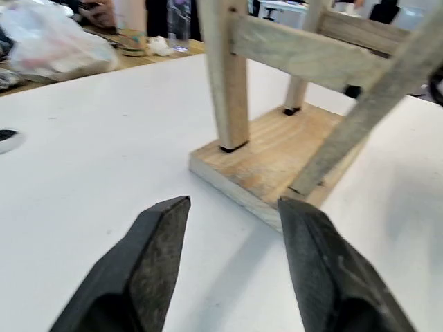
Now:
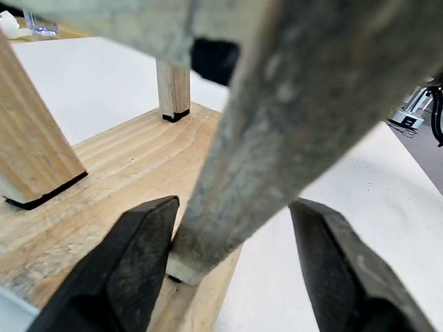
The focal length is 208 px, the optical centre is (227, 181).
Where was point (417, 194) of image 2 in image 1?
out of view
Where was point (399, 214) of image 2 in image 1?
out of view
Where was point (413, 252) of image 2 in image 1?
out of view
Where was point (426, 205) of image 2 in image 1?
out of view
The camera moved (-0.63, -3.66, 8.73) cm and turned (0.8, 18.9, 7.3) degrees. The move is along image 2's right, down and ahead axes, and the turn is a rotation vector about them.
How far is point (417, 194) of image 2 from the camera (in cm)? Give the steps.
In image 1: out of view, so can't triangulate
Depth by eye ≈ 28.4 cm
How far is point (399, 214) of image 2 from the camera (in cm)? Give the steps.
In image 1: out of view, so can't triangulate
Depth by eye ≈ 23.7 cm
